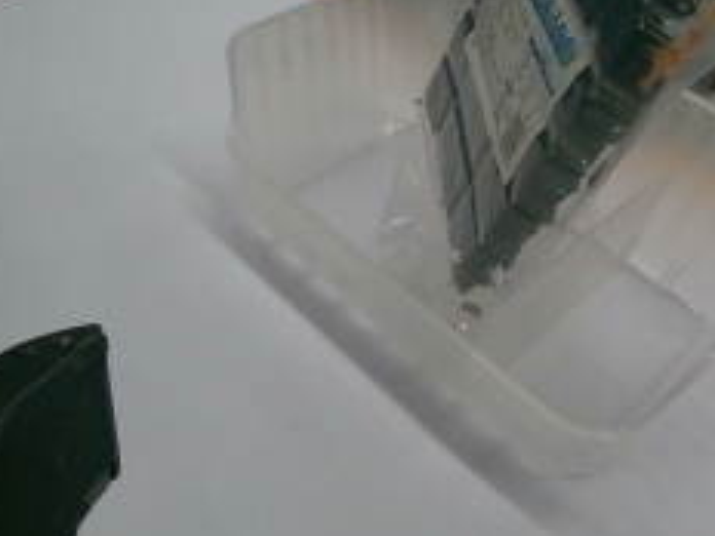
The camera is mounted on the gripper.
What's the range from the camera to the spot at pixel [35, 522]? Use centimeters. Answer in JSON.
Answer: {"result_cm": 6.9}
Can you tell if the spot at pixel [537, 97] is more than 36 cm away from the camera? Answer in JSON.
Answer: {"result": false}
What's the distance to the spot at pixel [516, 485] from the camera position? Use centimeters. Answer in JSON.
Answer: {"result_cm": 26.2}
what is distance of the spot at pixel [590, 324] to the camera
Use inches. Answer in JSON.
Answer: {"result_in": 12.4}
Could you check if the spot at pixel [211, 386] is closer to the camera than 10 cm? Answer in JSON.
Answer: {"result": false}
